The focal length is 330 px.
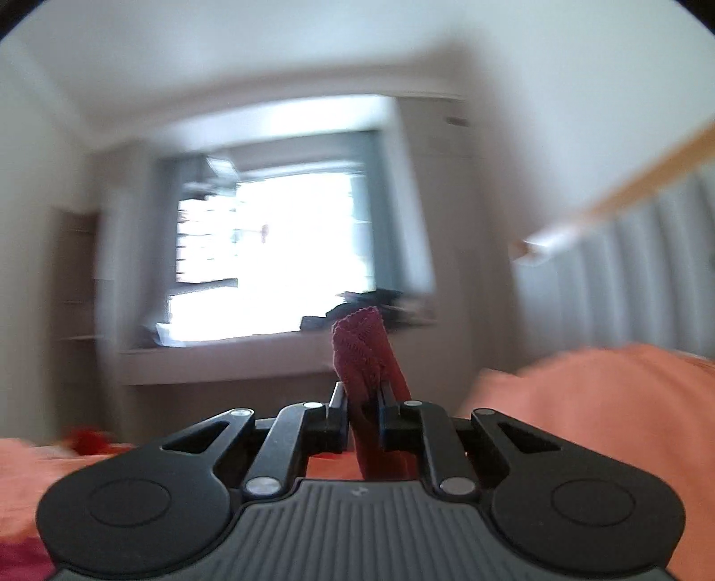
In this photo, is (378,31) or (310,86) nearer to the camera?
(378,31)

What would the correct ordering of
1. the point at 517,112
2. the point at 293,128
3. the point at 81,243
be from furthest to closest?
the point at 293,128 > the point at 81,243 > the point at 517,112

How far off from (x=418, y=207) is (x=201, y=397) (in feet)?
6.264

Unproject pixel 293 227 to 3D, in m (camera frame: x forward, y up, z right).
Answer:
(2.590, 0.677, -0.553)

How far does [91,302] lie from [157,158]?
124.4 cm

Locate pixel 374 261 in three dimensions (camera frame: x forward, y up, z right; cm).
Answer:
(227.7, 34.0, 9.0)

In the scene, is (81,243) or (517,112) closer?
(517,112)

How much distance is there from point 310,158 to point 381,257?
103.8 centimetres

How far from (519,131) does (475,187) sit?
20.70 inches

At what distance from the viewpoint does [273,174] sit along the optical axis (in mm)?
2501

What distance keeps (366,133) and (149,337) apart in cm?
219.3

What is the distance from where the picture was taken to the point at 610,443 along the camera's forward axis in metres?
0.261

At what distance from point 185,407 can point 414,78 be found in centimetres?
292.5

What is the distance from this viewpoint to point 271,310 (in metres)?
2.460

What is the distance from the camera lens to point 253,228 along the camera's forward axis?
100.21 inches

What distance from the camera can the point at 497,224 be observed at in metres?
1.891

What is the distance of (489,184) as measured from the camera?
6.169 feet

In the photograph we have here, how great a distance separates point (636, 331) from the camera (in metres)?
0.661

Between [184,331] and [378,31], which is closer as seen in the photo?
[378,31]

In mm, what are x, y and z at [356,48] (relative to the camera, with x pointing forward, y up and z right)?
(1737, 1792, -36)

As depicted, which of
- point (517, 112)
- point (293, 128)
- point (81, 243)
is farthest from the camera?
point (293, 128)

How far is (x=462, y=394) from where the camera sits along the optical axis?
5.701 feet

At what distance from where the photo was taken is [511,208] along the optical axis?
1.688 metres
